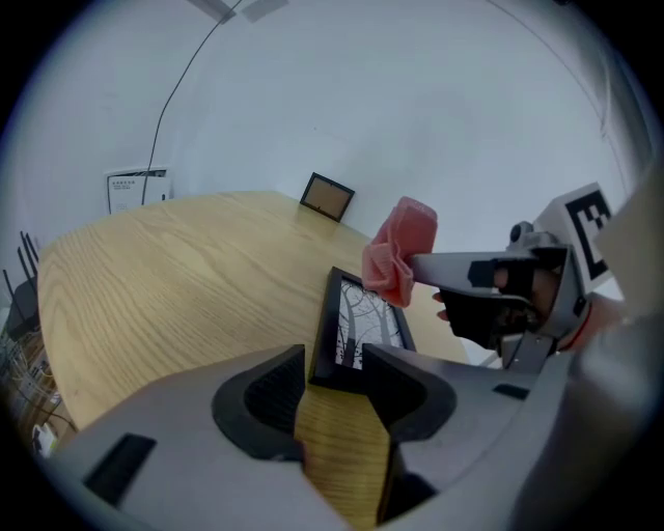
Which one is deeper in the image, pixel (230, 394) or pixel (380, 142)? Answer in a sentence.
Answer:
I think pixel (380, 142).
Which one is deeper in the image, pixel (230, 221) or pixel (424, 141)? Answer in a sentence.
Answer:
I think pixel (424, 141).
Give me the range from the camera to pixel (341, 211). Roughly is fine. Tell me briefly.
Answer:
Around 49 cm.
